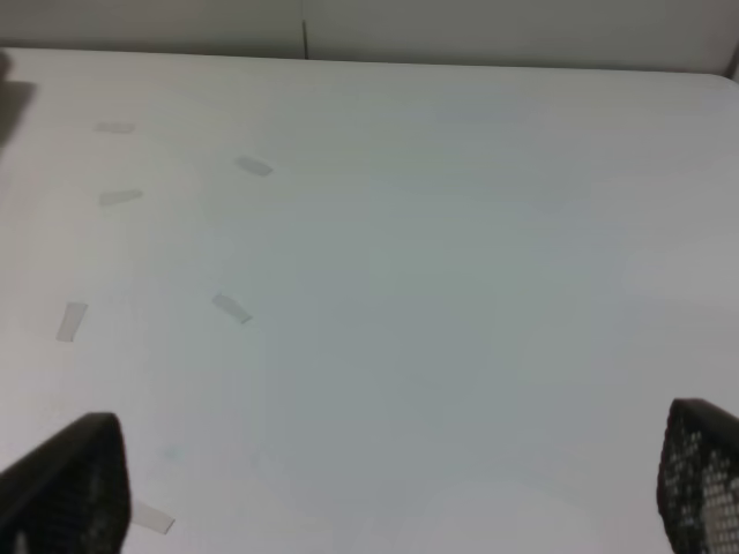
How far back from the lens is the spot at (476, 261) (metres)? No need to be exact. About 0.46 m from the camera.
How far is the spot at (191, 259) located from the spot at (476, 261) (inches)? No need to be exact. It's about 7 in.
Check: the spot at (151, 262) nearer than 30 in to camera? yes
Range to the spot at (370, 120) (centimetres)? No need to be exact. Close to 58 cm.
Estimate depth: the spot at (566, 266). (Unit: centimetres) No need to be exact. About 46 cm.
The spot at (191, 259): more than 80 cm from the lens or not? no
